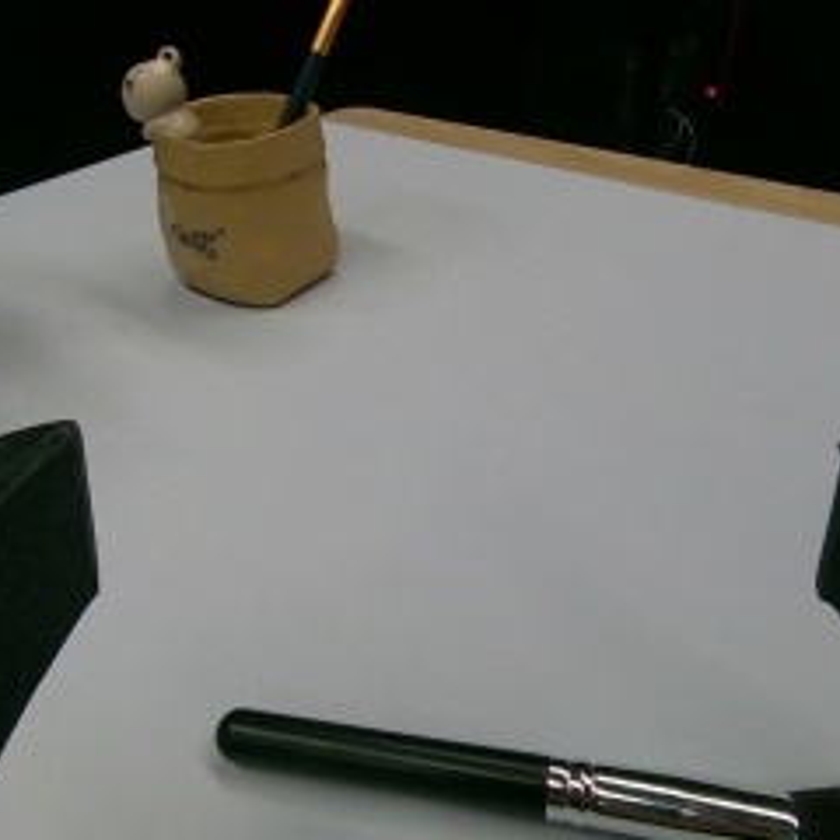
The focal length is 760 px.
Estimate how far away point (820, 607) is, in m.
0.19
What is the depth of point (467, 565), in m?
0.21
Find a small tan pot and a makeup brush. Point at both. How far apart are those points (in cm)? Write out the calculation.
Small tan pot: pixel (243, 176), depth ≈ 31.3 cm
Makeup brush: pixel (617, 799), depth ≈ 14.8 cm
Difference in the image plane ≈ 20.3 cm
Depth difference = 31.3 − 14.8 = 16.5 cm
Distance = √(difference in the image plane² + depth difference²) = √(20.3² + 16.5²) = 26.2 cm
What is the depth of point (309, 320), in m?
0.34
